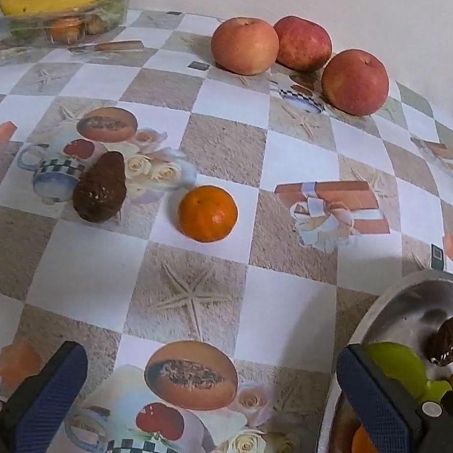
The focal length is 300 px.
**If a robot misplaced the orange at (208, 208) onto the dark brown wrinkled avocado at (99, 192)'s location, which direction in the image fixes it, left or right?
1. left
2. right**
2

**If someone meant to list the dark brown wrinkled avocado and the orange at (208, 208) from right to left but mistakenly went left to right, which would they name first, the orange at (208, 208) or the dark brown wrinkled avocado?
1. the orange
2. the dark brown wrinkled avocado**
2

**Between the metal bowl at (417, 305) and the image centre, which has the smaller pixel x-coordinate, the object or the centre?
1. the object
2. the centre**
2

